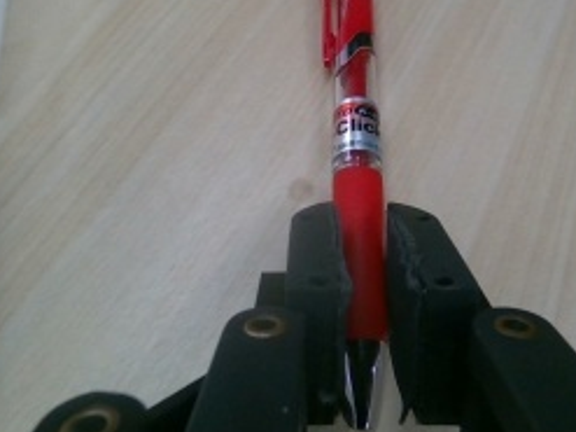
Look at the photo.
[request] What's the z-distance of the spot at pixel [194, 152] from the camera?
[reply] The depth of the spot at pixel [194, 152] is 12.9 cm.
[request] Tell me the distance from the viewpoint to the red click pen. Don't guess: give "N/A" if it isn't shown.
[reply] The red click pen appears at a camera distance of 10.7 cm.
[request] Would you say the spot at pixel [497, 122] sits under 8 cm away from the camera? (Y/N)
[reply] N.
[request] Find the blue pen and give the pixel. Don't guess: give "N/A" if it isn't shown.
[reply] N/A
